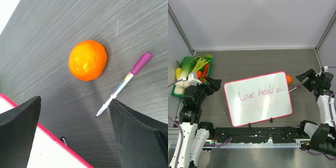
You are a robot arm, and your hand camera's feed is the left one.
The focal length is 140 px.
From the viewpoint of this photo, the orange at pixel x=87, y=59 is 25.2 cm away.
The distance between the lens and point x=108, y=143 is 29.9 cm.
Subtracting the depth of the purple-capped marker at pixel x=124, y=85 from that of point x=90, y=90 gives 6.1 cm.
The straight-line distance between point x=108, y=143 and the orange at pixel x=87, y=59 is 18.5 cm.
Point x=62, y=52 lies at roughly 37.0 cm from the camera.
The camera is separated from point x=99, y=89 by 30.3 cm.
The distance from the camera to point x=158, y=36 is 22.4 cm.
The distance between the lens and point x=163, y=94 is 22.6 cm.
